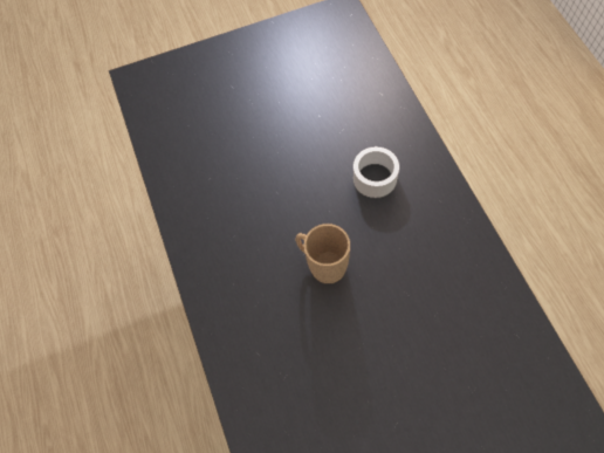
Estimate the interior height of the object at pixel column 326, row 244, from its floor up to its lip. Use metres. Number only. 0.11
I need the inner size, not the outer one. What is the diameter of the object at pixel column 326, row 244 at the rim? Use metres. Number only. 0.08
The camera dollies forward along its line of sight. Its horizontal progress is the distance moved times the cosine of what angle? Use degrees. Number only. 63
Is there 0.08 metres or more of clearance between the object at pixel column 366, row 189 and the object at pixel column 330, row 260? Yes.
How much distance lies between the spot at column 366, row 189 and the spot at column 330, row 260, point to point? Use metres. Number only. 0.17
